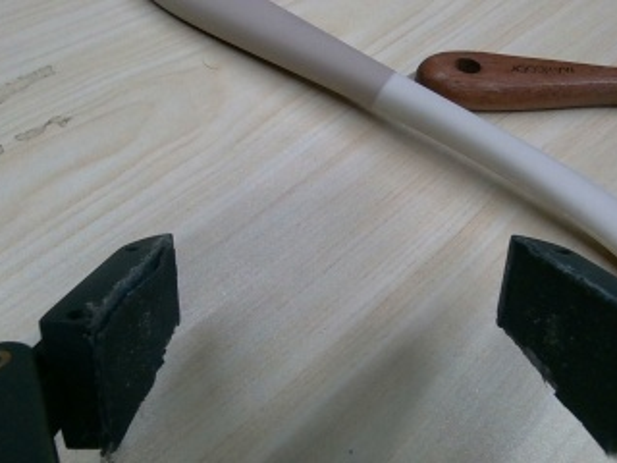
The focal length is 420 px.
| viewer distance to the spot at pixel column 35, row 284 | 0.116 meters |
| viewer distance to the spot at pixel column 411, row 290 | 0.126 meters |
| viewer distance to the spot at pixel column 101, row 91 | 0.152 meters |
| viewer distance to the spot at pixel column 382, row 116 | 0.157 meters |
| viewer distance to the spot at pixel column 496, row 74 | 0.154 meters |
| viewer distance to the spot at pixel column 492, row 238 | 0.136 meters |
